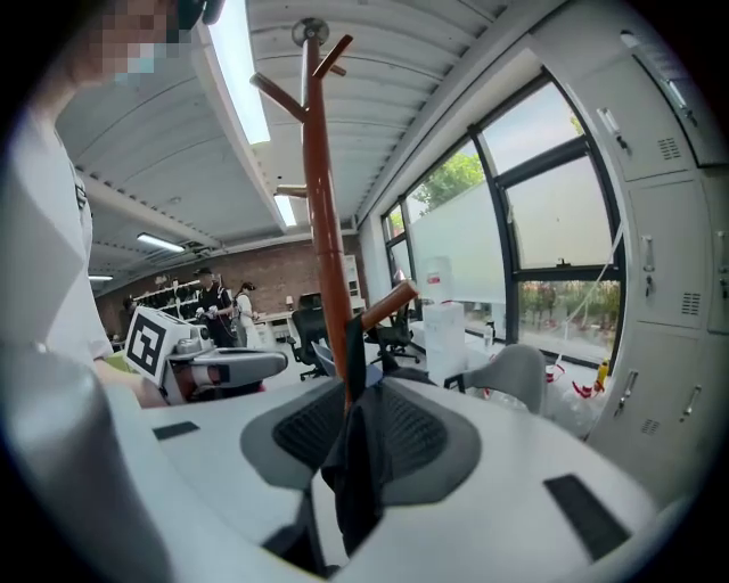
What's the front-to-back distance from the pole near (324,228) to the spot at pixel (286,238), relative to the camera?
[A] 5.60 meters
[B] 3.90 meters
=> [B] 3.90 meters
Please tell me the depth of the spot at pixel (440,142) as seen from the camera.
[A] 0.77 meters
[B] 1.52 meters
=> [B] 1.52 meters
Could you work out the distance between the pole near (324,228) and the spot at pixel (344,293)?
[A] 0.59 meters
[B] 0.07 meters
[C] 0.29 meters
[D] 0.14 meters
=> [B] 0.07 meters
Compared with the spot at pixel (344,293), is the spot at pixel (393,166) farther from the camera?
[A] No
[B] Yes
=> [B] Yes
